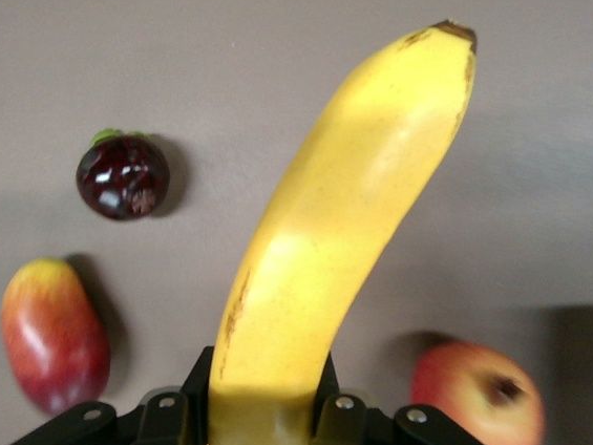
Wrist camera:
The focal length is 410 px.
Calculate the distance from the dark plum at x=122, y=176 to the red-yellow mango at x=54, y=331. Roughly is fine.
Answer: ~0.12 metres
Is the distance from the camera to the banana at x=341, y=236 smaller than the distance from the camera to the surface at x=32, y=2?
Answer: Yes
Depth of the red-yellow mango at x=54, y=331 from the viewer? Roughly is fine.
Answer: ~0.28 metres
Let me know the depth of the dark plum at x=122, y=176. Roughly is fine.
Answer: ~0.26 metres
